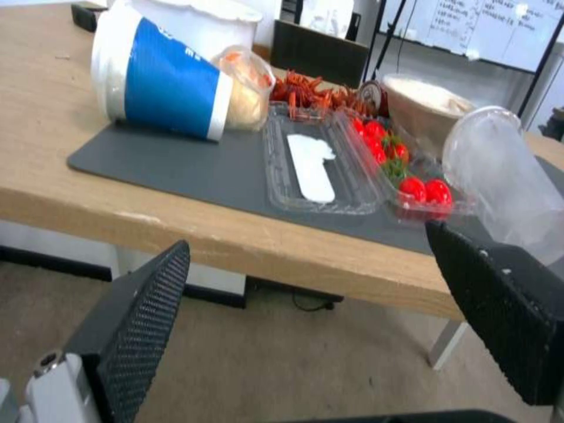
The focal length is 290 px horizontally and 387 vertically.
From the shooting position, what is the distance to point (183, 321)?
3.368 ft

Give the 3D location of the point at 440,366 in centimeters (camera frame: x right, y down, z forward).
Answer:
(62.6, 44.3, 112.8)

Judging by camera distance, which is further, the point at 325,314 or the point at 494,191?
the point at 325,314

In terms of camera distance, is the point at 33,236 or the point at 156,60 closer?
the point at 156,60

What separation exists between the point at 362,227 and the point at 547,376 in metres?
0.183

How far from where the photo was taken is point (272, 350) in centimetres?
102.7

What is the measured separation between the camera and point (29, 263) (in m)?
1.033

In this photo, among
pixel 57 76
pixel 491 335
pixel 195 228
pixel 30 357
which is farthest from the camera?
pixel 30 357

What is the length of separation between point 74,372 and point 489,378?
1477 mm

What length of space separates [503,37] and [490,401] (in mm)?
2401

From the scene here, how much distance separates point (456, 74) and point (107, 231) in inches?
131.13

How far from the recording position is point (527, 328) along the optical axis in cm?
7.0

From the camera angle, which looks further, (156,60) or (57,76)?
(57,76)

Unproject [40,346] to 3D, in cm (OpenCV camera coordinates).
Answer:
(-73.9, 29.3, 86.1)

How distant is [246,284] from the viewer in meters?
1.124

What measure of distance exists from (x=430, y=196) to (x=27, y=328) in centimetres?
115.8

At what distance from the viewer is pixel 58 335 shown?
0.894 metres

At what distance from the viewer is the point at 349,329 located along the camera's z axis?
3.851ft

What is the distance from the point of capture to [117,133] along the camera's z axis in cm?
27.2

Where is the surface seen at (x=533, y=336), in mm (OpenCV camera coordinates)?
(61, 22, 69)

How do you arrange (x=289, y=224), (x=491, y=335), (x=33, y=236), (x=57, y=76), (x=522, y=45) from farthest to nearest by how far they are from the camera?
(x=522, y=45), (x=33, y=236), (x=57, y=76), (x=289, y=224), (x=491, y=335)

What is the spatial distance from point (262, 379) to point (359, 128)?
30.11 inches

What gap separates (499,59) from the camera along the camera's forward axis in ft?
8.120
